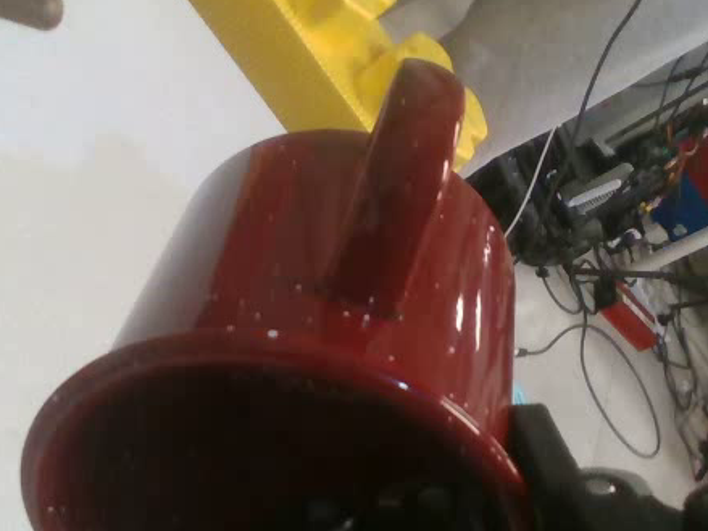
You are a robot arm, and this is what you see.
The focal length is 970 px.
please estimate depth for pixel (7, 139)
Answer:
From the look of it, pixel (7, 139) is 0.41 m from the camera.
Do you think pixel (673, 267) or pixel (597, 310) is closer to the camera?
Answer:
Weighing pixel (673, 267) against pixel (597, 310) for camera distance, the nearer is pixel (597, 310).
depth from camera for pixel (599, 252)
Answer:
The image puts pixel (599, 252) at a depth of 2.20 m.
What's the distance from my viewpoint to pixel (115, 475)?
Answer:
The camera's distance to pixel (115, 475) comes out to 0.19 m.
So how far away from us is pixel (633, 267) in this picture?
Answer:
Pixel (633, 267) appears at a camera distance of 2.36 m.
how far away is pixel (657, 351) from the camera in this shot
Answer:
From the lens, pixel (657, 351) is about 2.40 m away.
